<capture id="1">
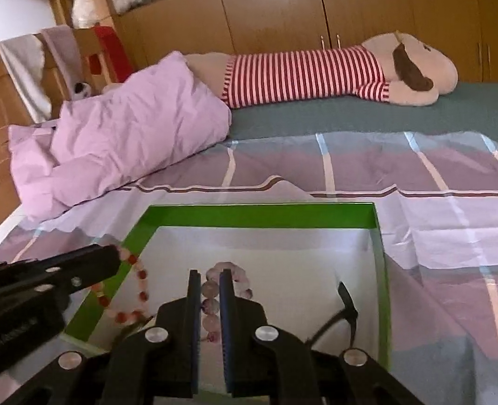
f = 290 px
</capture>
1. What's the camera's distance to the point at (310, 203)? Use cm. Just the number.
30.0
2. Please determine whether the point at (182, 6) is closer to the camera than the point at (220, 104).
Nope.
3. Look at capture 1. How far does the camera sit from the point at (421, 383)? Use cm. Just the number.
17.7
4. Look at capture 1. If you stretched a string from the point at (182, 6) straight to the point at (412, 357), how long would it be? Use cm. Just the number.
122.6
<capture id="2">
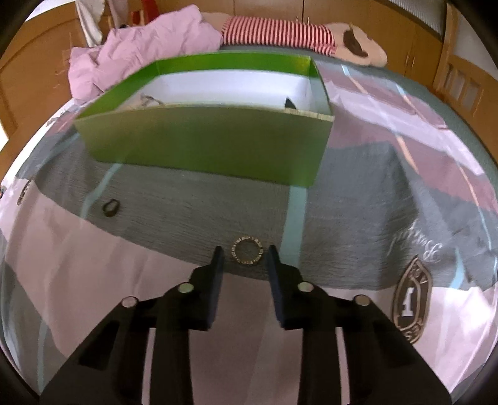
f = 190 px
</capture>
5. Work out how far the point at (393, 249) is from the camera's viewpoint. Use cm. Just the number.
11.5
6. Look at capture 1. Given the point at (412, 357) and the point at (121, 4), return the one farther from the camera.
point at (121, 4)
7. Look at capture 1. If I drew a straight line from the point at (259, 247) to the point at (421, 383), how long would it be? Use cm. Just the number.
23.7
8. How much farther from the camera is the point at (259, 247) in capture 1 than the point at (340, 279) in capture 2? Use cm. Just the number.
22.5
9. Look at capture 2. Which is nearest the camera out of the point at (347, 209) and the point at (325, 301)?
point at (325, 301)
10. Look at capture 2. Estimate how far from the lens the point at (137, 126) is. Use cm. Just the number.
13.8
